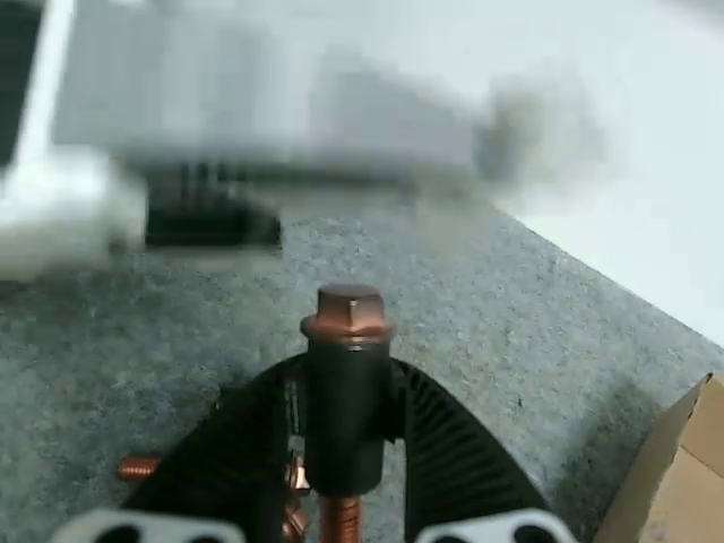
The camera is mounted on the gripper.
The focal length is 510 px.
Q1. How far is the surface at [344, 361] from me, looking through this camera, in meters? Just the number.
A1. 0.110

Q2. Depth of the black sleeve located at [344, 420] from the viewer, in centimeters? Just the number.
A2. 11.2

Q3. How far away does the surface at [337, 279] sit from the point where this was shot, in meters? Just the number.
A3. 0.325

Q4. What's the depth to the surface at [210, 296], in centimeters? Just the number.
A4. 27.9

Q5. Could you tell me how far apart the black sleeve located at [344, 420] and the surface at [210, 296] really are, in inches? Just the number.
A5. 7.4

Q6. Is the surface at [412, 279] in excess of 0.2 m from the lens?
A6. Yep

